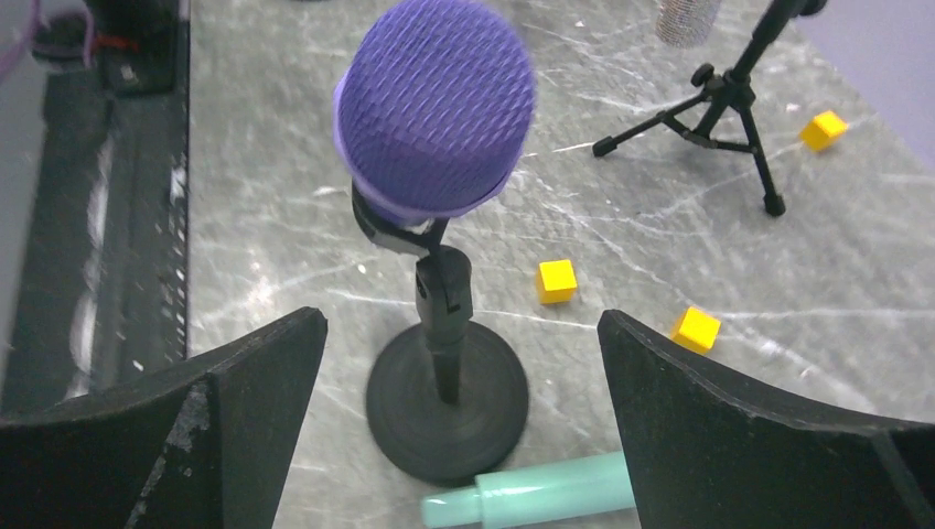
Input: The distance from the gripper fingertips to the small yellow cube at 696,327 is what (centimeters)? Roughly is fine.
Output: 27
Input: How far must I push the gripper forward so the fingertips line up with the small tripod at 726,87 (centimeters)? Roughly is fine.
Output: 29
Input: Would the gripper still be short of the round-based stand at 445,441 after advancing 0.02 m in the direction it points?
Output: yes
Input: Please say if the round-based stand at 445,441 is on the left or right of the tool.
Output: left
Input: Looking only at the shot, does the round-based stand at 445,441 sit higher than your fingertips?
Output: no
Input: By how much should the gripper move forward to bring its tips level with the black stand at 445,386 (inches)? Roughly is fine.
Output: 2
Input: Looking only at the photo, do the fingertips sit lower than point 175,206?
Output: yes
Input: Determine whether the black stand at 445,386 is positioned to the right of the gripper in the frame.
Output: no
